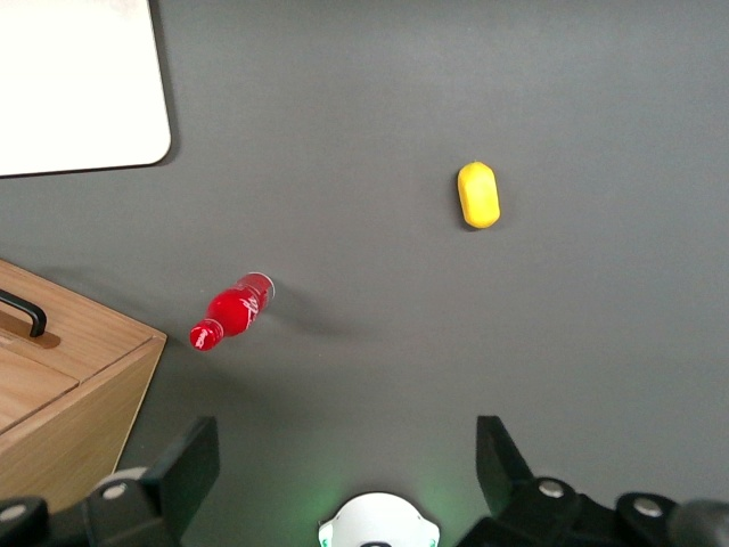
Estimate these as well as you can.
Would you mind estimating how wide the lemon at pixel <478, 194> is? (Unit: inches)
About 1.8 in
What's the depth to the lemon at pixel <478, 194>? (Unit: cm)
About 53.6 cm
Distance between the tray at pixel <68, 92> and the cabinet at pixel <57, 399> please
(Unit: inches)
About 15.4 in
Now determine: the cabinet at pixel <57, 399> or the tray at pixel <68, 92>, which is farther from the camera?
The tray
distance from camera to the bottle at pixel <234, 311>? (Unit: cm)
About 48.9 cm
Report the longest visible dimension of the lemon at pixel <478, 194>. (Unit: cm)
About 8.2 cm
